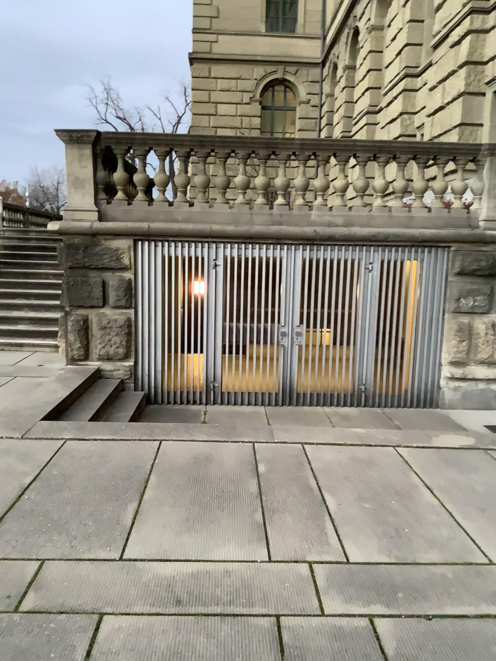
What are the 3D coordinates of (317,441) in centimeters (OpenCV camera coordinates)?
(58, 97, 448)

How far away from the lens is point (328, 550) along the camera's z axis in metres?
2.86

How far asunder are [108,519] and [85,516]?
0.45 feet

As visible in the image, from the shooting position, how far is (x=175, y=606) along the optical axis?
2375 millimetres

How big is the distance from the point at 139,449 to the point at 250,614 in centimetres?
205

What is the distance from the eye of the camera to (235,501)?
3.39 m

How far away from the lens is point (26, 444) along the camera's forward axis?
4.18 meters

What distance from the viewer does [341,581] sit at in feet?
8.50

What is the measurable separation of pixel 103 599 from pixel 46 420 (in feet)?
8.44

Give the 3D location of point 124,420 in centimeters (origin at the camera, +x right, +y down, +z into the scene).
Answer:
(-109, 86, 485)

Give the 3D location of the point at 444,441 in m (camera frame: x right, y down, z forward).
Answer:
(1.63, 0.97, 4.52)

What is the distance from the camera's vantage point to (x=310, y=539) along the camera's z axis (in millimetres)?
2955

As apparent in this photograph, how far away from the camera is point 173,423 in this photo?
490 cm

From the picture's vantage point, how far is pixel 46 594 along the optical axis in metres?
2.42

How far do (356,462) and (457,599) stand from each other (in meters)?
1.60

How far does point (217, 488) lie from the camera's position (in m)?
3.56
